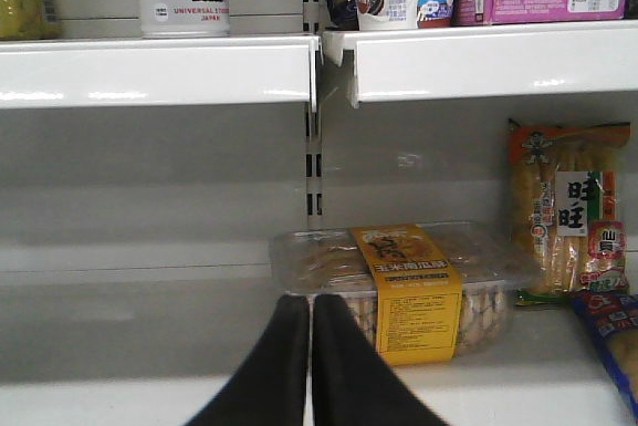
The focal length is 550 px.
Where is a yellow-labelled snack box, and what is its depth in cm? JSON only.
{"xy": [409, 325], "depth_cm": 47.0}
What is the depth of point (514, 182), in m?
0.612
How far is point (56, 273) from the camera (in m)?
0.683
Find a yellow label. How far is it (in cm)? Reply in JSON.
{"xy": [418, 284], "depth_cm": 45.8}
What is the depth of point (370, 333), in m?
0.477
